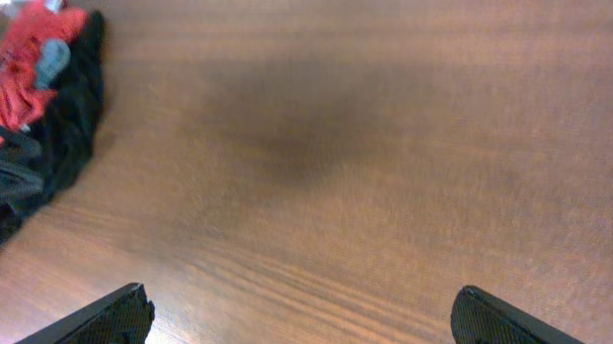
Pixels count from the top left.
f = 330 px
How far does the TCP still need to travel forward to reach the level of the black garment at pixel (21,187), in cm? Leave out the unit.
16.4
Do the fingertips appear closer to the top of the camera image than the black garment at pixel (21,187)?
no
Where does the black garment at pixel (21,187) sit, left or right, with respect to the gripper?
left
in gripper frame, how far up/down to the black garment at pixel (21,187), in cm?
4.3 down
